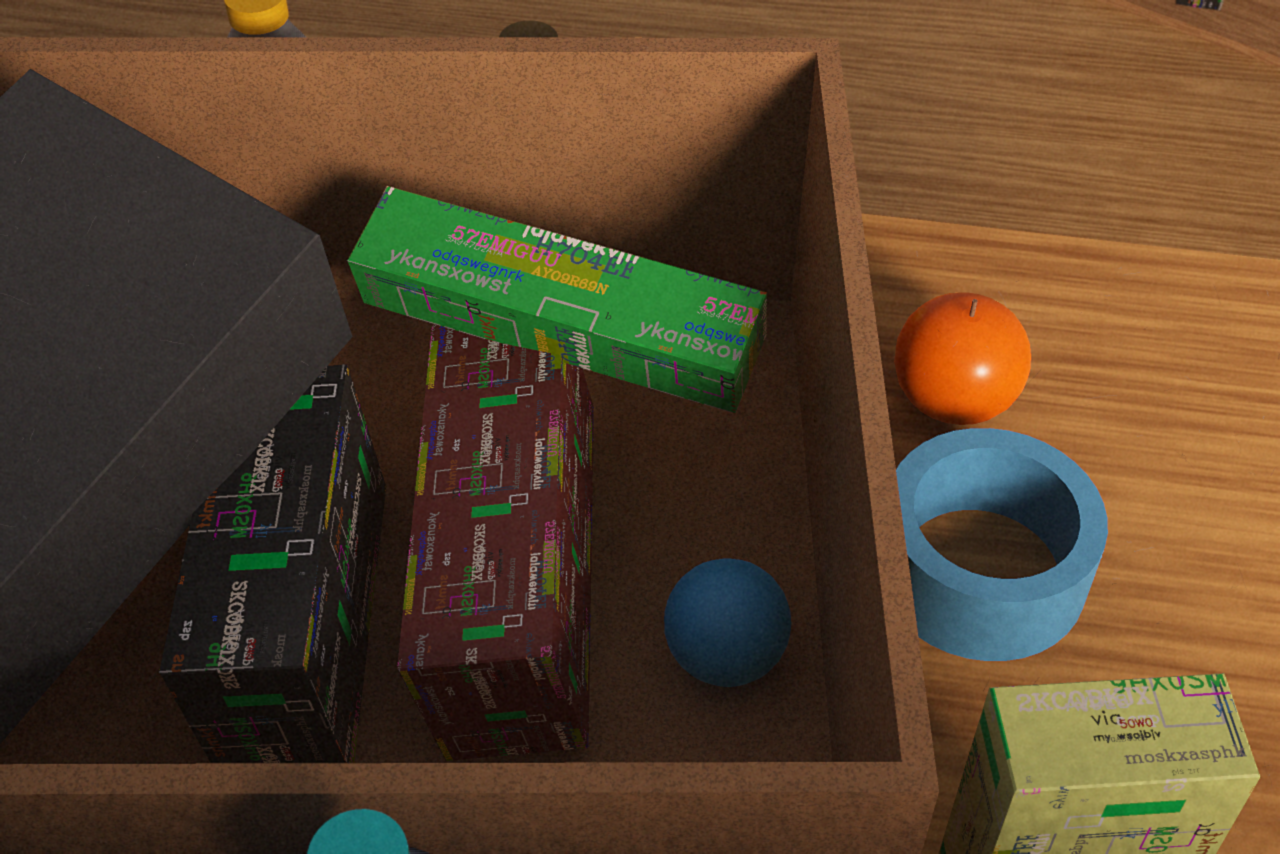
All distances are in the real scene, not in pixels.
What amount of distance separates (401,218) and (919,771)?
0.37m

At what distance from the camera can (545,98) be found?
0.82 meters

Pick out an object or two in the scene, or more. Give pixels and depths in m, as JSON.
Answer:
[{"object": "ball", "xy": [727, 622], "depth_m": 0.729}]

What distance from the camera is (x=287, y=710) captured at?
0.69 metres

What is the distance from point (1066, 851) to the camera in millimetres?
585

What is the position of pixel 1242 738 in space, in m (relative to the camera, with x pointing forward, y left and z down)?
(0.562, -0.200, 0.103)

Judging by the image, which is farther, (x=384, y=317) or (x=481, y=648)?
(x=384, y=317)

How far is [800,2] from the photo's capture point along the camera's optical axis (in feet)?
8.58

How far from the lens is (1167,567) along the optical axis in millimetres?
816

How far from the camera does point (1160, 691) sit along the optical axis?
57.3cm

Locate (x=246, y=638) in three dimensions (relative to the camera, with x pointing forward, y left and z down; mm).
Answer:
(674, 157, 84)

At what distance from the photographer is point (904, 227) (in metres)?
0.97

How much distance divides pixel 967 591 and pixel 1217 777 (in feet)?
0.67

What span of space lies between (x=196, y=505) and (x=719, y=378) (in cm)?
23.2

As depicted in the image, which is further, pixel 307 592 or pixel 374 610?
pixel 374 610

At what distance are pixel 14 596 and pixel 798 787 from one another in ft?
0.99

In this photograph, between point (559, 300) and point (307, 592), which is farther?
point (559, 300)

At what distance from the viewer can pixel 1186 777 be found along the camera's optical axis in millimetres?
552
